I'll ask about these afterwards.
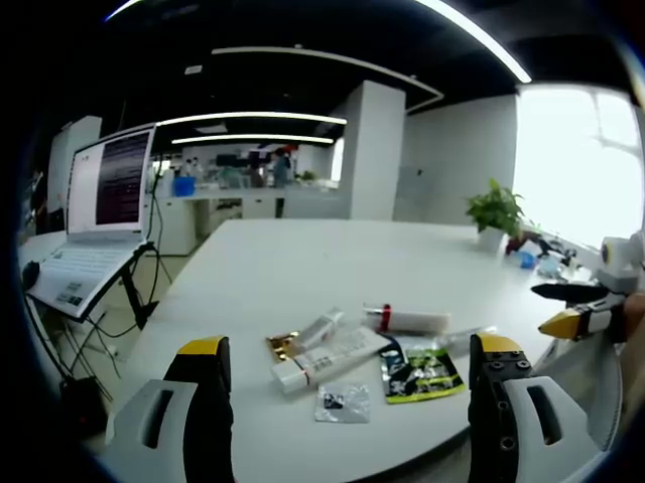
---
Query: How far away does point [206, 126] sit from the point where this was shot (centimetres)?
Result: 396.4
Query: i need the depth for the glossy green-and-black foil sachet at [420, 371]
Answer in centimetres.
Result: 26.5
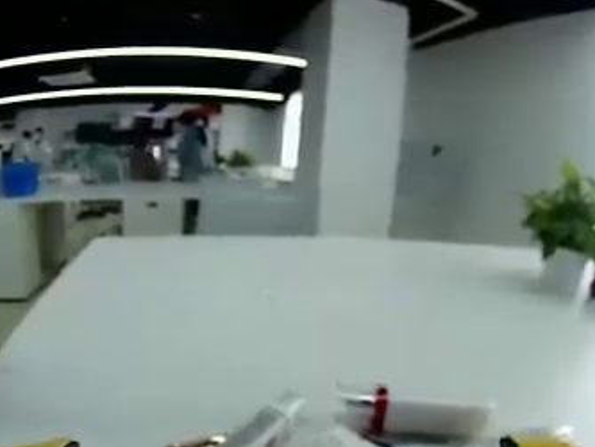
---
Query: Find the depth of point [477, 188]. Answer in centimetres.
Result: 292.9
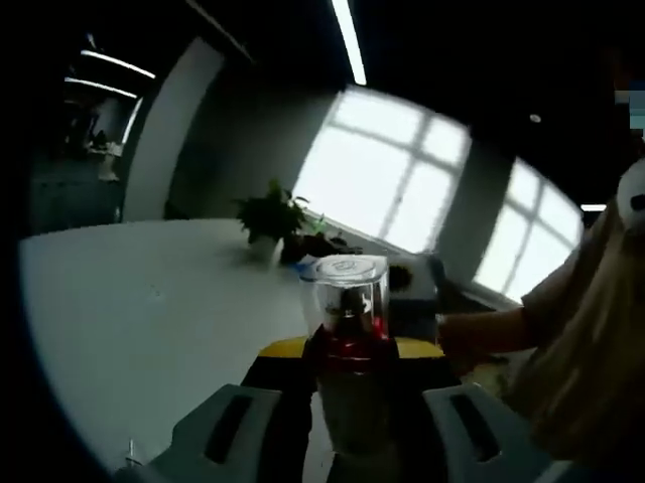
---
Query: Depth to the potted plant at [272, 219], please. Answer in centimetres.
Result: 94.7
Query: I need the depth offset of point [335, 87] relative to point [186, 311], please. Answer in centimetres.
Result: 167.1
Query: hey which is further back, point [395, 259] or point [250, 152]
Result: point [250, 152]
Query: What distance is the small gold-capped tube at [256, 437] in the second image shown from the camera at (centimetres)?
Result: 28.2
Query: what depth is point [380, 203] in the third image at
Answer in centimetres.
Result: 229.2
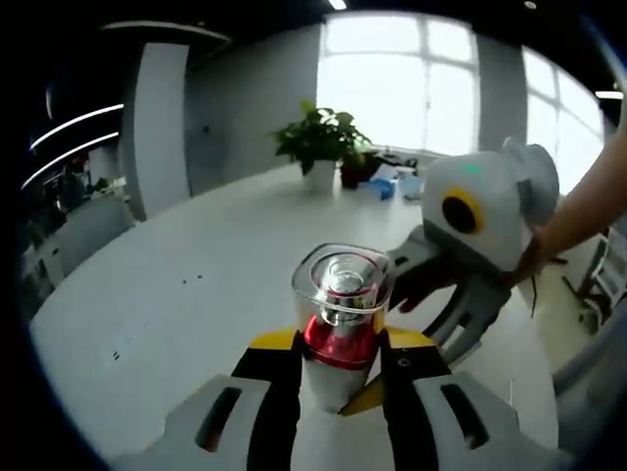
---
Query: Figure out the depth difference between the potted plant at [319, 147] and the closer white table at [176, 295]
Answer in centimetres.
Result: 43.1
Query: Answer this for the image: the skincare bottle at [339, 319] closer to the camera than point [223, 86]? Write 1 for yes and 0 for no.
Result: 1
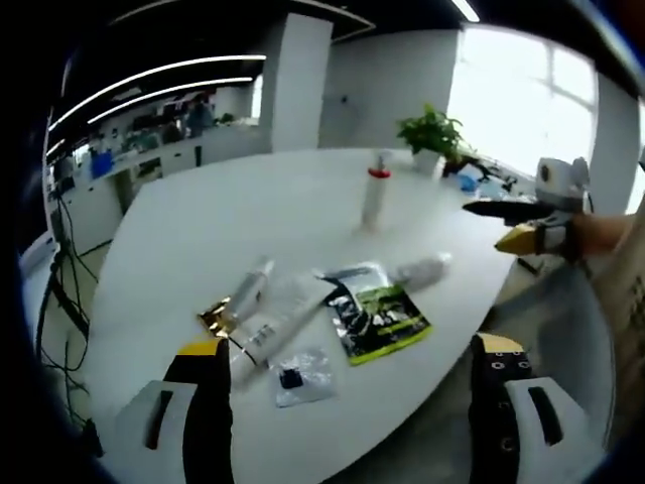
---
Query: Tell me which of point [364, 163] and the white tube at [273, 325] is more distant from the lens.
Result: point [364, 163]
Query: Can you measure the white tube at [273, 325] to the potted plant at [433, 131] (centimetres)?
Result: 107.4
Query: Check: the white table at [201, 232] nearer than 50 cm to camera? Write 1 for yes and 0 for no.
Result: 1
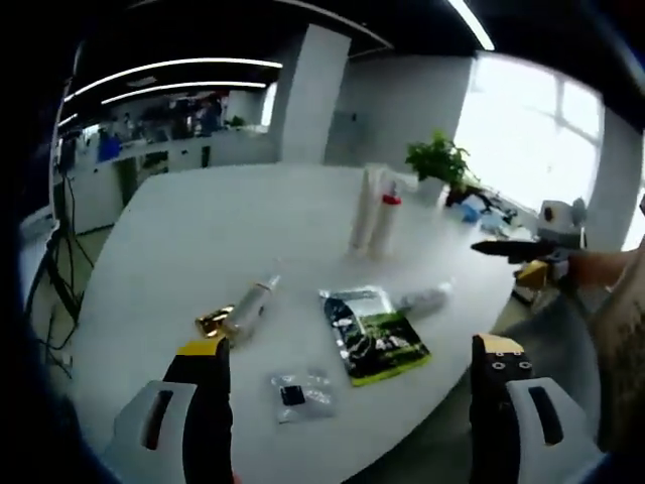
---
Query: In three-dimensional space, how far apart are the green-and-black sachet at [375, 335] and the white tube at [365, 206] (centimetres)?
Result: 21.4
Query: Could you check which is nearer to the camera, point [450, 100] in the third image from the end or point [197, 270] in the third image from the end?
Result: point [197, 270] in the third image from the end
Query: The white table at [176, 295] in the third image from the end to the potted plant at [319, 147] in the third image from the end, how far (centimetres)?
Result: 64.7
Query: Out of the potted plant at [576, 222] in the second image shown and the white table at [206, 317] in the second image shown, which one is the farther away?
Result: potted plant
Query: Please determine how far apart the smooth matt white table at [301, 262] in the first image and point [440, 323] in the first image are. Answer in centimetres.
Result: 41.9
